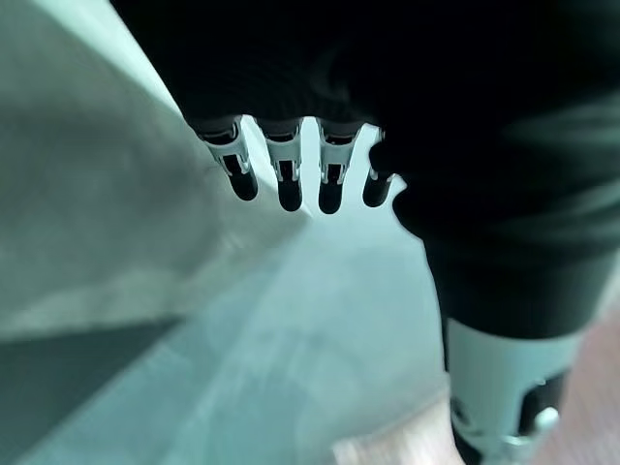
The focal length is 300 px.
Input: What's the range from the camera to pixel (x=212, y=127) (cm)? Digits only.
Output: 10.2
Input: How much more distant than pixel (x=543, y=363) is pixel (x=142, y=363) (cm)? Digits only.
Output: 24.2
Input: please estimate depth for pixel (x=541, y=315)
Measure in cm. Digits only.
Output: 6.4
